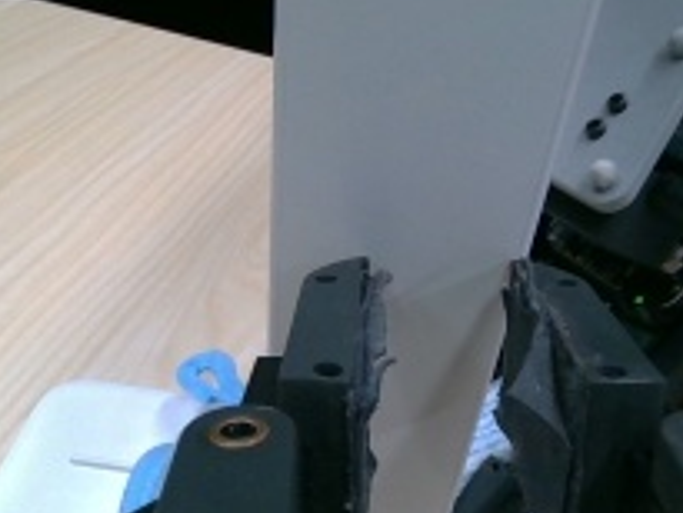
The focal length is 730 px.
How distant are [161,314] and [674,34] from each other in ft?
0.849

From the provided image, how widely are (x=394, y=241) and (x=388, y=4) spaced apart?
33 millimetres

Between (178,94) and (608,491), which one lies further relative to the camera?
(178,94)

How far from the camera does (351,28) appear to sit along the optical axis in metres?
0.086

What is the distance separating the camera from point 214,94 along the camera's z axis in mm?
505

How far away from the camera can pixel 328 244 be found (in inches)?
4.12

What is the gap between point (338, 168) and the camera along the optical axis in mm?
96

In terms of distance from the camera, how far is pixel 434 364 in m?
0.125

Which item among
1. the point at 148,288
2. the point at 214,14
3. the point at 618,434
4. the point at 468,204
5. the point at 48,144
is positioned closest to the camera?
the point at 618,434

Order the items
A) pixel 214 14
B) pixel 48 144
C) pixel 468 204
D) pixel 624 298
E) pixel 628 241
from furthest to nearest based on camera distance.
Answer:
pixel 214 14 → pixel 48 144 → pixel 624 298 → pixel 628 241 → pixel 468 204

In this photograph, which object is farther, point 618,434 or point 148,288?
point 148,288

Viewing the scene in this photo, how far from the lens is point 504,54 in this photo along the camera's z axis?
87mm

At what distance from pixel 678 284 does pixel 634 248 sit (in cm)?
2.2

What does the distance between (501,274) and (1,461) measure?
0.241 metres

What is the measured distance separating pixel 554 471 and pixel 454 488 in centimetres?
8.6

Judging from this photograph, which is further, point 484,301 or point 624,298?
point 624,298

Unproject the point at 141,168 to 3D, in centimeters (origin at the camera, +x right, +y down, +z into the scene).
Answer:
(-11.7, -5.2, 43.4)

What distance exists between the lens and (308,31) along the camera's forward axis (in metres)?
0.087

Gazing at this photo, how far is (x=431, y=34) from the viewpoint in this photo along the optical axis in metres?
0.086

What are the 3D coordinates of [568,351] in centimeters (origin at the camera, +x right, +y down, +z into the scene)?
(2.5, 1.1, 7.9)

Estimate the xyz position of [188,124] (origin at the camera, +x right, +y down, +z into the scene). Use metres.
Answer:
(-0.098, -0.084, 0.474)

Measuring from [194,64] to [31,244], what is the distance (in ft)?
0.709

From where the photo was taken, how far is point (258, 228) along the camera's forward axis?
1.304ft
